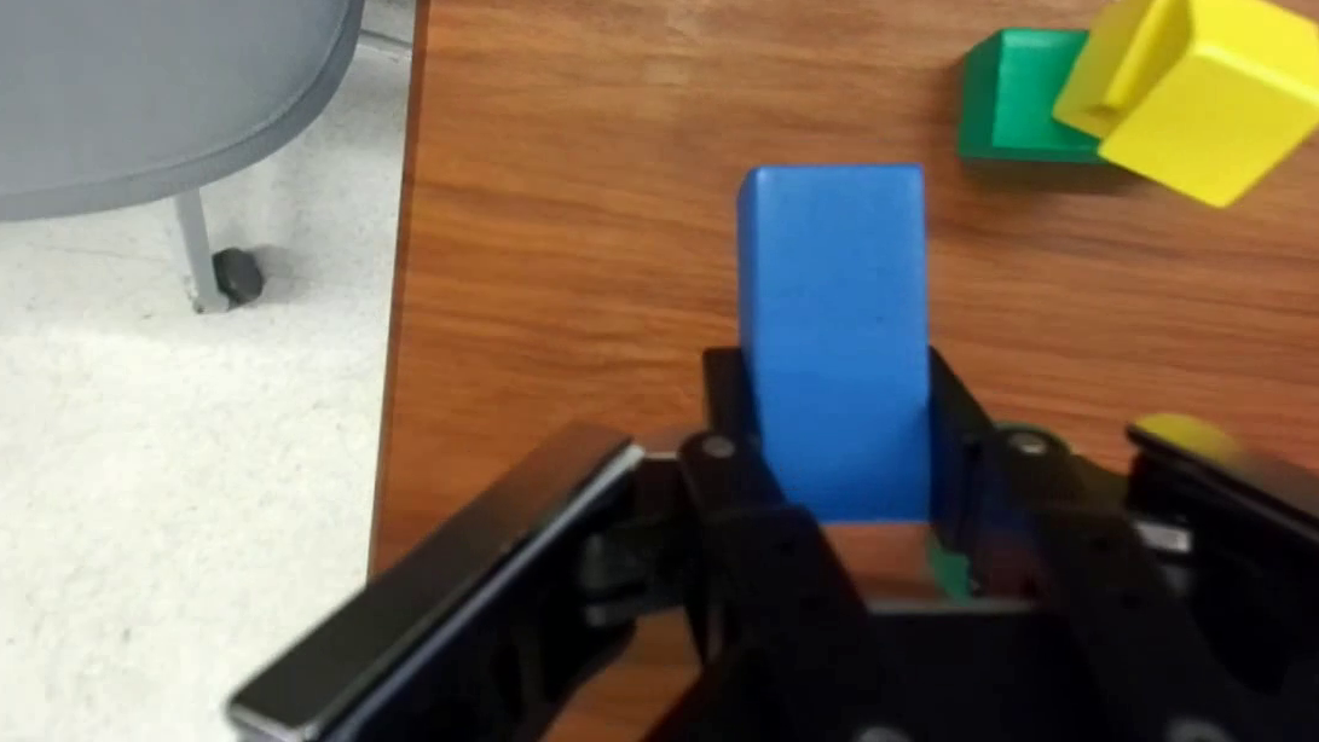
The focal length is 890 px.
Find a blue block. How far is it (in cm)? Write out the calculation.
Location: (838, 343)
Edge pixels: (829, 165), (838, 524)
Apparent size = √((838 − 829)² + (524 − 165)²) = 359 px
Actual size ≈ 6.3 cm
Distance = focal length × actual size / apparent size = 890 × 6.3 / 359 = 15.6 cm
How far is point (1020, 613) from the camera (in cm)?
9.4
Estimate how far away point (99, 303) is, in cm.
109.6
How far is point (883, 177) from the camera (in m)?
0.155
